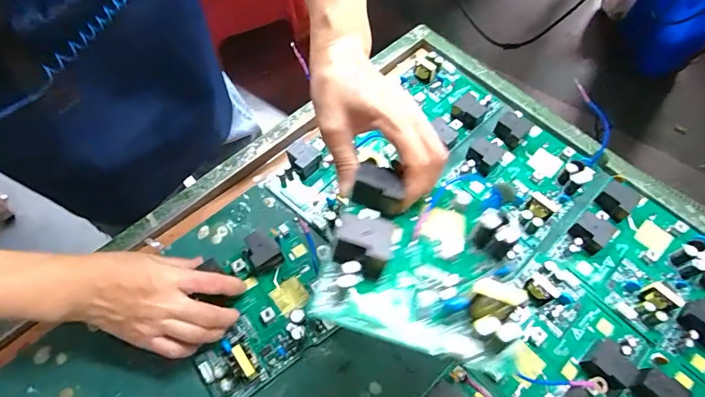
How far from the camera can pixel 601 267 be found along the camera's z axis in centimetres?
38.2

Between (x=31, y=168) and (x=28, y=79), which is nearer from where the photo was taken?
(x=28, y=79)

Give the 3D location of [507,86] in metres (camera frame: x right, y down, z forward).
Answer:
(0.180, -0.130, 0.483)

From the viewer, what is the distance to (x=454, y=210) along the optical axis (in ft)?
0.953

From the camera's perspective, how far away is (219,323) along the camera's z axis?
1.089 ft

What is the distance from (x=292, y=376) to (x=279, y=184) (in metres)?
0.189

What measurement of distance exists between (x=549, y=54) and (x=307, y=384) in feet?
4.165

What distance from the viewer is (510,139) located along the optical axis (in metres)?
0.445

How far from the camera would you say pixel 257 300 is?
14.55 inches

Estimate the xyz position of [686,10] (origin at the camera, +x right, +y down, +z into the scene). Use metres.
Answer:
(0.730, -0.410, 0.905)

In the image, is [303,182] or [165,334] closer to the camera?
[165,334]

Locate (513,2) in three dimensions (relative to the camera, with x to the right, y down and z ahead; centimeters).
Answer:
(54.0, -65.6, 140.3)

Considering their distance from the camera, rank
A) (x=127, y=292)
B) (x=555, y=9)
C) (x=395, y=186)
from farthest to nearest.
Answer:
(x=555, y=9)
(x=127, y=292)
(x=395, y=186)

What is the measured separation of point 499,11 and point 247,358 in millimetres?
1481

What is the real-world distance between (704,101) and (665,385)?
109.5 cm

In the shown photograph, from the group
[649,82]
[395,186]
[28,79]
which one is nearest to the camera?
[395,186]

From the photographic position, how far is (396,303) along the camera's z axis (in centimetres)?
22.7

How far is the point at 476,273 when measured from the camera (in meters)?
0.252

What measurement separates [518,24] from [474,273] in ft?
4.505

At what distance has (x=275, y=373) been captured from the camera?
340 mm

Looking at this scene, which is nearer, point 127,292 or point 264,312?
point 127,292

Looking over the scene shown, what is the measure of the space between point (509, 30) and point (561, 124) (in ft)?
3.631

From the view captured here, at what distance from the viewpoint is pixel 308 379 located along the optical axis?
0.340 metres
